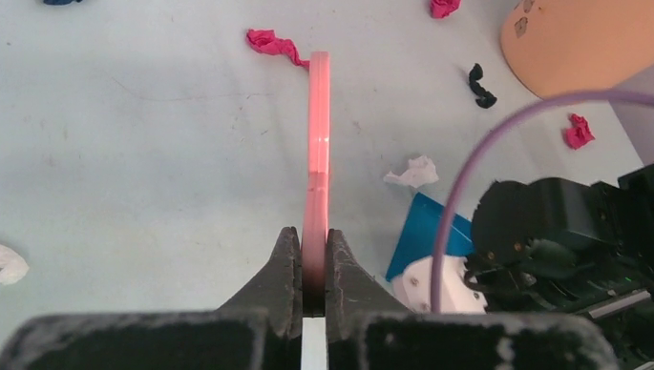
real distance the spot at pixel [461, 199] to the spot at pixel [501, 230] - 0.284m
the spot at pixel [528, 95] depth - 0.701m
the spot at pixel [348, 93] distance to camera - 0.532m
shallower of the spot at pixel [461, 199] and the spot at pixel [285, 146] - the spot at pixel [285, 146]
